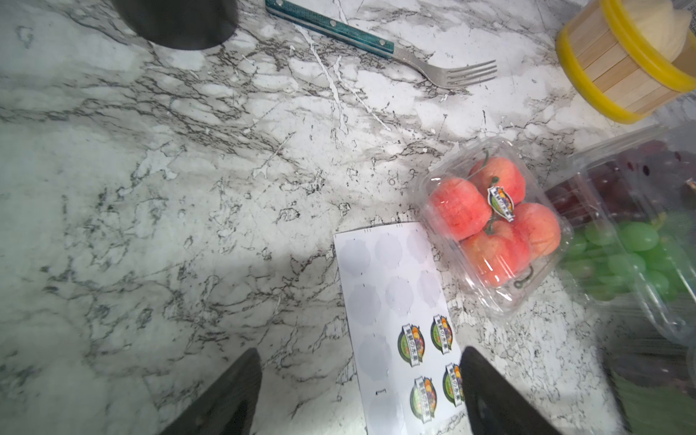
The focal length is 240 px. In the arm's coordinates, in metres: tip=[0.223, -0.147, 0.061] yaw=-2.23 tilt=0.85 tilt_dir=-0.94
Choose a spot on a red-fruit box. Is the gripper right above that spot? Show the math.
Red-fruit box: pixel (497, 225)
Where the gripper would land: (328, 344)
Error right in the picture: about 0.097 m
Error up in the picture: about 0.065 m
Picture right, in the arm's axes = (cos(yaw), sin(yaw)) = (cos(-2.23), sin(-2.23)) = (-0.612, -0.790)
Picture up, in the arm's axes = (-sin(yaw), cos(yaw)) = (0.790, -0.612)
Move = error right * picture right + error up * picture up = 0.097 * (-0.612, -0.790) + 0.065 * (0.790, -0.612) = (-0.008, -0.116) m
New position = tip + move = (0.223, -0.147) + (-0.008, -0.116) = (0.215, -0.263) m
Length of the move = sqrt((-0.008)^2 + (-0.116)^2) = 0.116 m
Lined up (within 0.02 m)? 0.116 >= 0.02, so no
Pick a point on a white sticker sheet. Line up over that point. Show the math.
White sticker sheet: pixel (395, 320)
Where the gripper would land: (328, 344)
Error right in the picture: about 0.043 m
Error up in the picture: about 0.012 m
Picture right, in the arm's axes = (cos(yaw), sin(yaw)) = (cos(-2.23), sin(-2.23)) = (-0.612, -0.790)
Picture up, in the arm's axes = (-sin(yaw), cos(yaw)) = (0.790, -0.612)
Move = error right * picture right + error up * picture up = 0.043 * (-0.612, -0.790) + 0.012 * (0.790, -0.612) = (-0.017, -0.041) m
New position = tip + move = (0.223, -0.147) + (-0.017, -0.041) = (0.206, -0.188) m
Length of the move = sqrt((-0.017)^2 + (-0.041)^2) = 0.044 m
Lined up before moving (within 0.02 m)? 0.044 >= 0.02, so no
